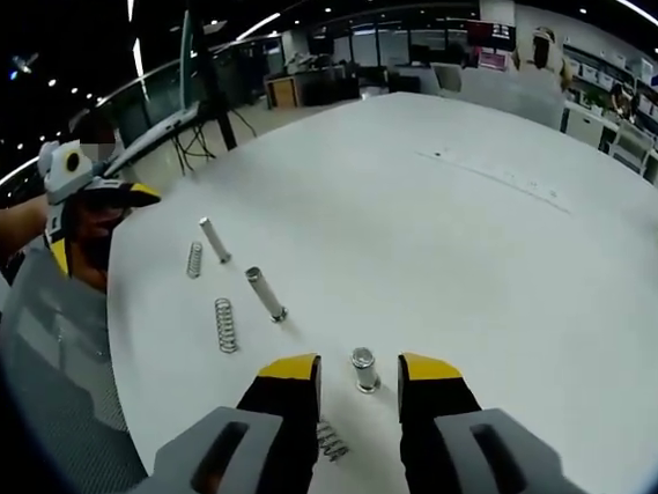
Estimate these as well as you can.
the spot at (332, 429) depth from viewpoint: 13.1 cm
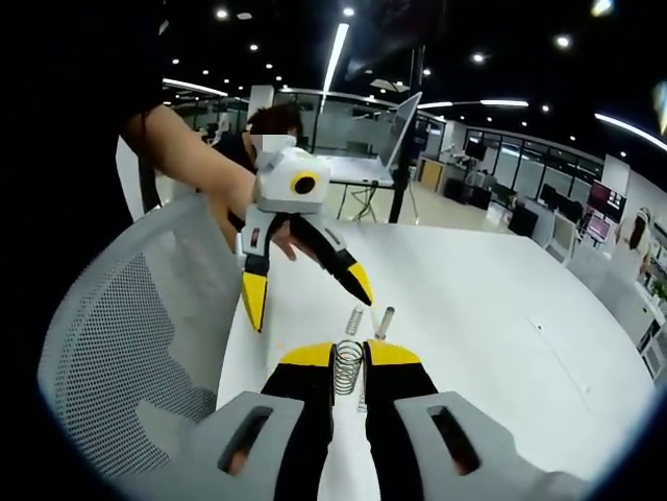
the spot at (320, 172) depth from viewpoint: 21.2 cm
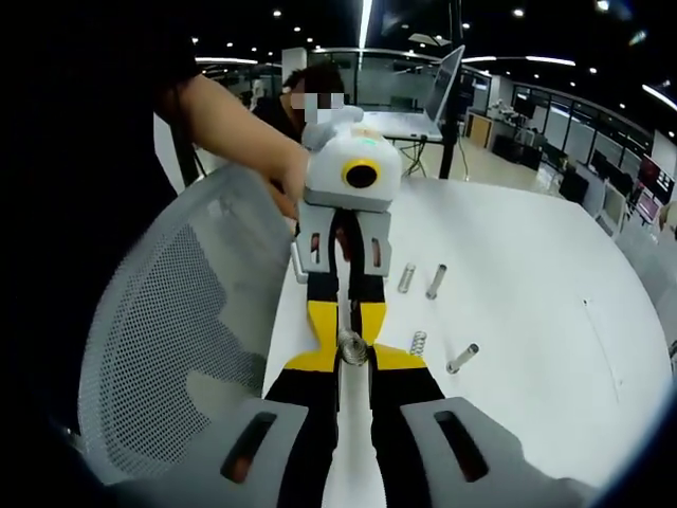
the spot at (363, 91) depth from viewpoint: 432.8 cm
